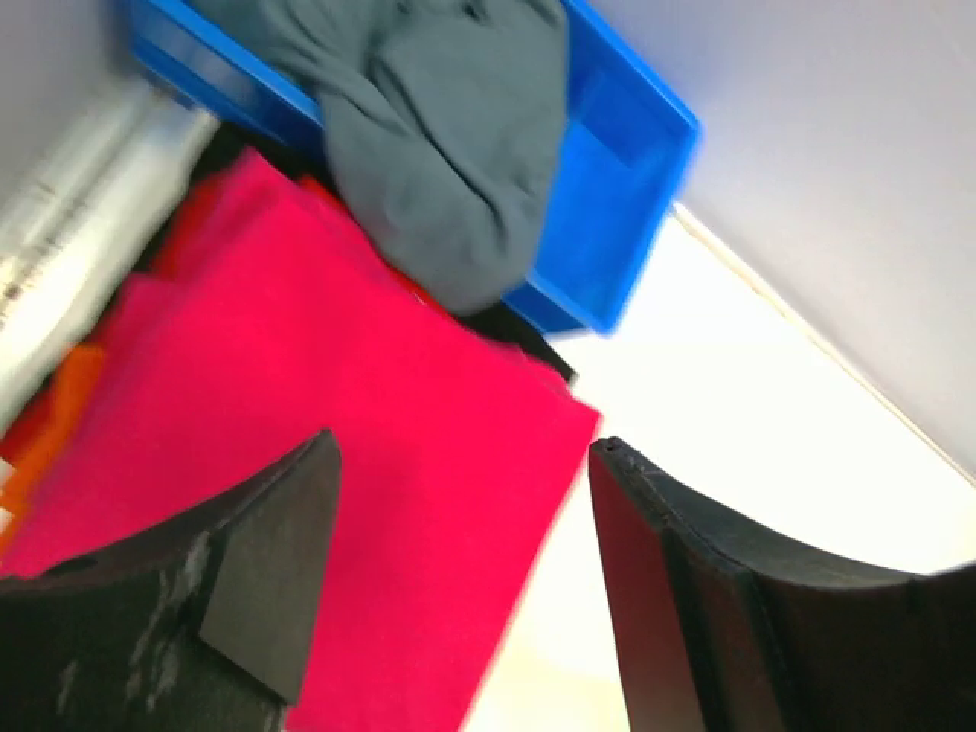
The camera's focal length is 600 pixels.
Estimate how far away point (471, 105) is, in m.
0.37
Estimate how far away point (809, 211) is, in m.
0.50
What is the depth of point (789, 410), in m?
0.63
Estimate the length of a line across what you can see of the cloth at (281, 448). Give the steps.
Real span ≈ 24.7 cm
Edges: (107, 351), (522, 584)
Span in pixels = √((522 − 107)² + (584 − 351)²) = 476 px
